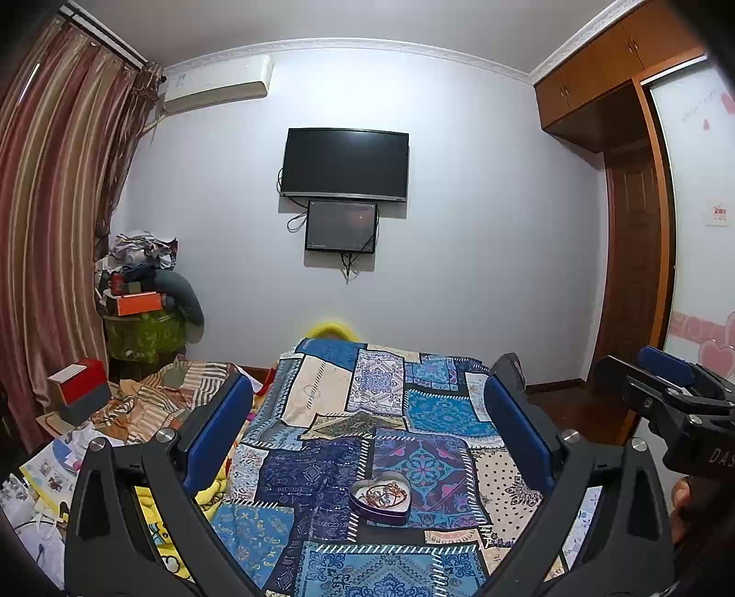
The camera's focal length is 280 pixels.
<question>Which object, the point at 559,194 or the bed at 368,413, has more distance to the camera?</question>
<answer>My answer is the point at 559,194.</answer>
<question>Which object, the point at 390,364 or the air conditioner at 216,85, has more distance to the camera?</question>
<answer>My answer is the air conditioner at 216,85.</answer>
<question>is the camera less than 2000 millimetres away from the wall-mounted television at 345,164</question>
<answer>Yes.</answer>
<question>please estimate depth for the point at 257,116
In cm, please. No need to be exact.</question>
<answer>Around 148 centimetres.</answer>
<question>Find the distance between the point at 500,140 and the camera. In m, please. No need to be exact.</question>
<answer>I'd estimate 1.57 metres.</answer>
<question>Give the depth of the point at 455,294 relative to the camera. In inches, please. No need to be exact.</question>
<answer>Somewhere near 67 inches.</answer>
